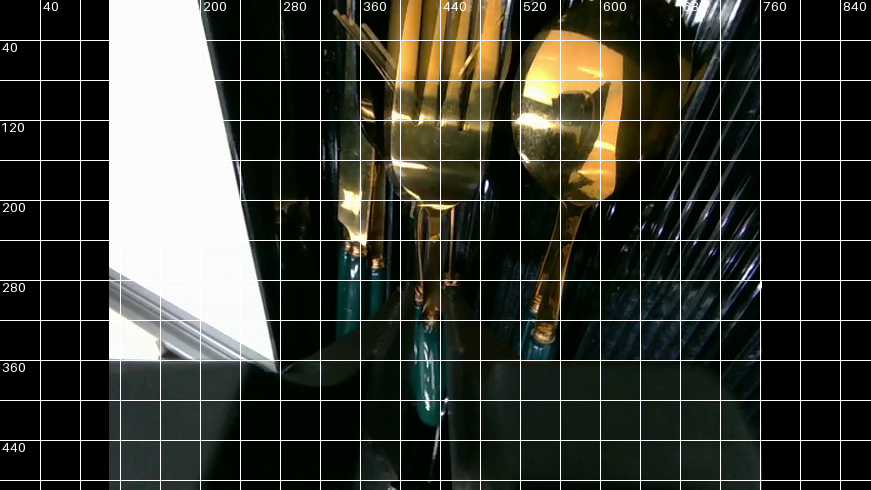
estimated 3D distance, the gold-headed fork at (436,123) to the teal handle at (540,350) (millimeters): 88
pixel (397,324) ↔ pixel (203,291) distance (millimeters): 286
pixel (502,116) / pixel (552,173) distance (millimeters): 30
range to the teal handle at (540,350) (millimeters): 144
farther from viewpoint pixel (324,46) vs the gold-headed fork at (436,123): pixel (324,46)
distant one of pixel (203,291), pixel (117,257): pixel (117,257)
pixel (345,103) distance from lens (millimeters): 146
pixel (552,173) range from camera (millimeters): 104
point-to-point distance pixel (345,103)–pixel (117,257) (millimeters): 363
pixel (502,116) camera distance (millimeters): 124
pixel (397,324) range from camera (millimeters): 102
